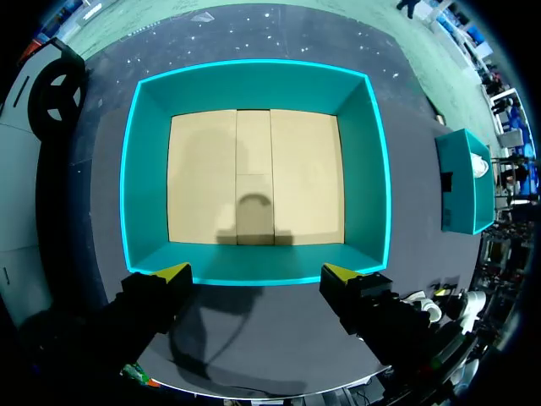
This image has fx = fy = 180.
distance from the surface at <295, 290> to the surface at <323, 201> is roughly 19 cm
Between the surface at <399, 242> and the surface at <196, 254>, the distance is 45 cm.
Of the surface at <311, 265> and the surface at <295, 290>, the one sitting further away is the surface at <295, 290>.
